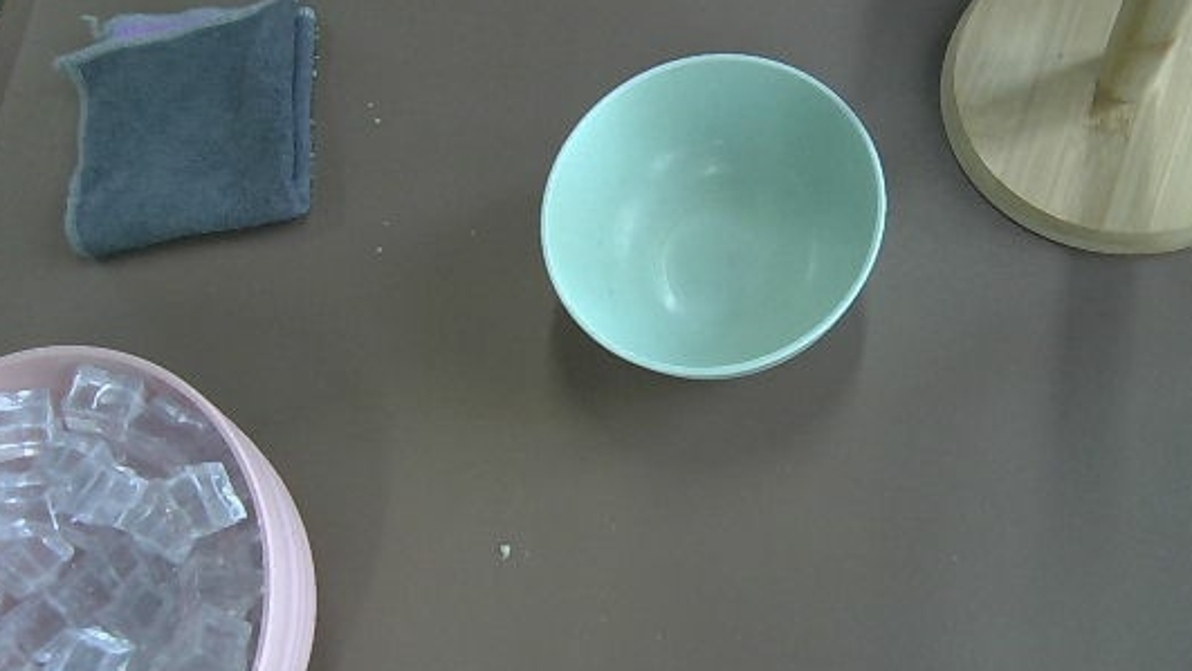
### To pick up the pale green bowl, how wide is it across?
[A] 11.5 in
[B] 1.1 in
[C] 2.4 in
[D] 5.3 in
[D]

